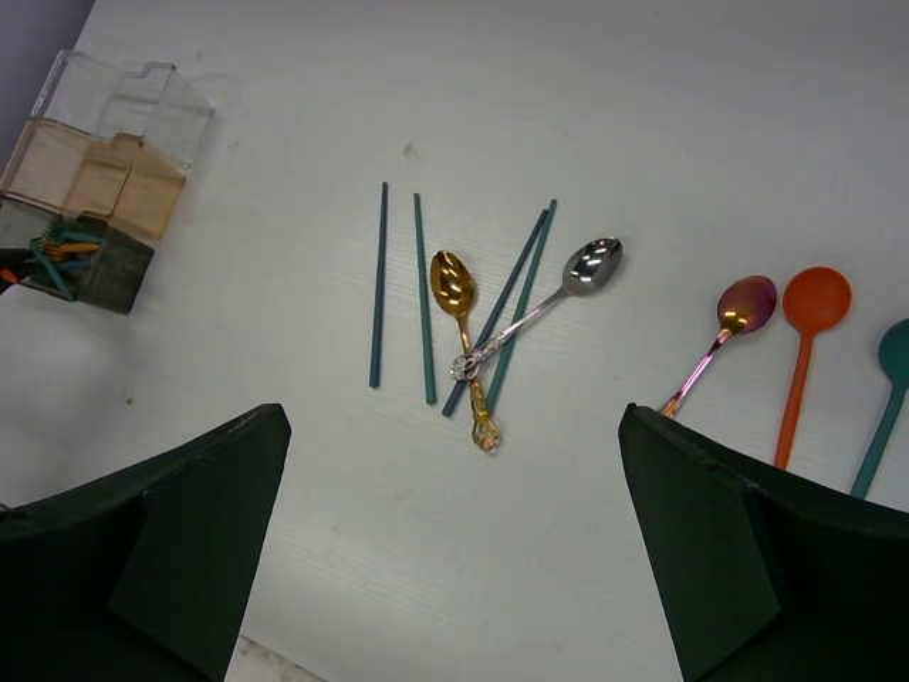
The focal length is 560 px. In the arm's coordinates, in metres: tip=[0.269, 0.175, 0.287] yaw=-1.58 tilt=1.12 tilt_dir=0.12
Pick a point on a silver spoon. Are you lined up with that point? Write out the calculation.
Silver spoon: at (591, 266)
Spot straight below the gripper: (552, 456)
Error right in the image ≈ 0.037 m
Error up in the image ≈ 0.138 m
Image right, in the arm's axes = (cos(yaw), sin(yaw)) = (cos(-1.58), sin(-1.58)) = (-0.009, -1.000)
Image up, in the arm's axes = (-sin(yaw), cos(yaw)) = (1.000, -0.009)
Move = error right * image right + error up * image up = 0.037 * (-0.009, -1.000) + 0.138 * (1.000, -0.009) = (0.138, -0.038) m
New position = tip + move = (0.269, 0.175) + (0.138, -0.038) = (0.407, 0.137) m
Length of the move = sqrt(0.138^2 + (-0.038)^2) = 0.143 m
Lined up (within 0.02 m)? 0.143 >= 0.02, so no
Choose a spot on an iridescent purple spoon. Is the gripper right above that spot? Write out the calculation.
Iridescent purple spoon: at (746, 306)
Spot straight below the gripper: (552, 456)
Error right in the image ≈ 0.140 m
Error up in the image ≈ 0.099 m
Image right, in the arm's axes = (cos(yaw), sin(yaw)) = (cos(-1.58), sin(-1.58)) = (-0.009, -1.000)
Image up, in the arm's axes = (-sin(yaw), cos(yaw)) = (1.000, -0.009)
Move = error right * image right + error up * image up = 0.140 * (-0.009, -1.000) + 0.099 * (1.000, -0.009) = (0.098, -0.141) m
New position = tip + move = (0.269, 0.175) + (0.098, -0.141) = (0.367, 0.034) m
Length of the move = sqrt(0.098^2 + (-0.141)^2) = 0.172 m
Lined up (within 0.02 m)? 0.172 >= 0.02, so no
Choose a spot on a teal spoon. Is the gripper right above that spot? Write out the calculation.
Teal spoon: at (895, 344)
Spot straight below the gripper: (552, 456)
Error right in the image ≈ 0.226 m
Error up in the image ≈ 0.067 m
Image right, in the arm's axes = (cos(yaw), sin(yaw)) = (cos(-1.58), sin(-1.58)) = (-0.009, -1.000)
Image up, in the arm's axes = (-sin(yaw), cos(yaw)) = (1.000, -0.009)
Move = error right * image right + error up * image up = 0.226 * (-0.009, -1.000) + 0.067 * (1.000, -0.009) = (0.065, -0.227) m
New position = tip + move = (0.269, 0.175) + (0.065, -0.227) = (0.334, -0.052) m
Length of the move = sqrt(0.065^2 + (-0.227)^2) = 0.236 m
Lined up (within 0.02 m)? 0.236 >= 0.02, so no
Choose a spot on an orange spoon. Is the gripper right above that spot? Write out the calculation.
Orange spoon: at (818, 294)
Spot straight below the gripper: (552, 456)
Error right in the image ≈ 0.186 m
Error up in the image ≈ 0.104 m
Image right, in the arm's axes = (cos(yaw), sin(yaw)) = (cos(-1.58), sin(-1.58)) = (-0.009, -1.000)
Image up, in the arm's axes = (-sin(yaw), cos(yaw)) = (1.000, -0.009)
Move = error right * image right + error up * image up = 0.186 * (-0.009, -1.000) + 0.104 * (1.000, -0.009) = (0.102, -0.187) m
New position = tip + move = (0.269, 0.175) + (0.102, -0.187) = (0.371, -0.012) m
Length of the move = sqrt(0.102^2 + (-0.187)^2) = 0.213 m
Lined up (within 0.02 m)? 0.213 >= 0.02, so no
